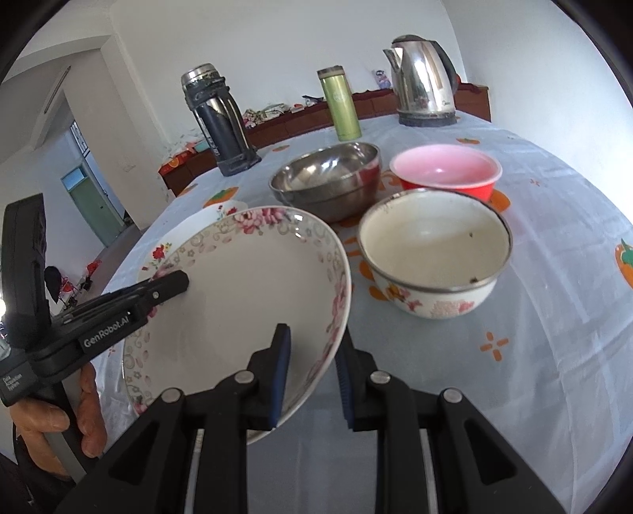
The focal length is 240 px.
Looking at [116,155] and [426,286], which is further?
[116,155]

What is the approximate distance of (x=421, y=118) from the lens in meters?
0.45

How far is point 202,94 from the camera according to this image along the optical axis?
1.436 ft

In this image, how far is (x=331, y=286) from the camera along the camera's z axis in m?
0.14

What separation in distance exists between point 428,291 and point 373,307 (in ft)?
0.20

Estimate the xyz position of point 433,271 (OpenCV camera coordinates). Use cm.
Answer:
(9.4, 0.1, 16.7)

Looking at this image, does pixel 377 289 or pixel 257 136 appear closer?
pixel 377 289

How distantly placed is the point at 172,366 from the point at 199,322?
4.1 centimetres

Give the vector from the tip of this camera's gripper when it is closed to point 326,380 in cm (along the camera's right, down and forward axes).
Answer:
(1.0, 3.2, 1.1)

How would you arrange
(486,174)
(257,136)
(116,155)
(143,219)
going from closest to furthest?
(486,174) → (257,136) → (116,155) → (143,219)

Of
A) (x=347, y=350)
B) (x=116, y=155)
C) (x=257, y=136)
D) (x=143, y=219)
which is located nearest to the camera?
(x=347, y=350)

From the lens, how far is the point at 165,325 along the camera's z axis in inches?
6.43

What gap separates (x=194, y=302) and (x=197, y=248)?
49 mm

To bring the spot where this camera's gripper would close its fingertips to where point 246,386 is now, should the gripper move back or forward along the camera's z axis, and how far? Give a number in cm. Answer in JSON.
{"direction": "back", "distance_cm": 5.8}

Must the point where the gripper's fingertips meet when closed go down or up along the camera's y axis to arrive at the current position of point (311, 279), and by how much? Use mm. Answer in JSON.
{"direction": "up", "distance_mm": 31}

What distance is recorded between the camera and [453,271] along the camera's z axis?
0.523 ft

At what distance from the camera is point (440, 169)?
23.0 centimetres

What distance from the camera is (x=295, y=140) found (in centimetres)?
65.9

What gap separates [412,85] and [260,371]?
640 mm

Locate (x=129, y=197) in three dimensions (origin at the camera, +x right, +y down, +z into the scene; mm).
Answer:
(-2928, -1197, 3015)

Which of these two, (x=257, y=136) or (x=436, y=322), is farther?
(x=257, y=136)

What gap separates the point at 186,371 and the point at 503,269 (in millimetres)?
206

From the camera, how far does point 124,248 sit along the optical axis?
11.640ft

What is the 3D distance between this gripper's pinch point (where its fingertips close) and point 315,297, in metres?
0.02

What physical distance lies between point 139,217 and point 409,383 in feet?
14.53

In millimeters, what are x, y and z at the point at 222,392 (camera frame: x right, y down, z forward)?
(-28, 39, 68)

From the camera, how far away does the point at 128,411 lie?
0.16 metres
